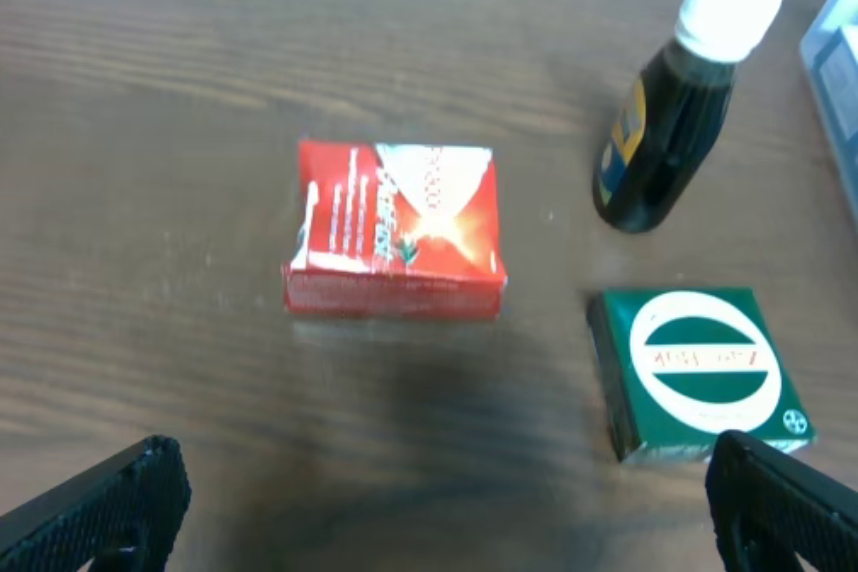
### To get the green box at (702, 374) to the horizontal middle of the wrist-camera image, which way does it need to be moved sideways?
A) right
B) left
B)

### In the photo, does the bottle need to be moved right or left to come in line with the stationary gripper?
A) left
B) right
A)

### In the frame, which way do you look from the bottle to find the red box at (395, 229): down or up?
A) up
B) down
B)

### With respect to the picture, does the green box at (702, 374) head down or up to reach the red box at (395, 229)?
A) down
B) up
B)

### Looking at this shot, is the red box at (395, 229) on the left side of the fingertips?
A) Yes
B) No
A)

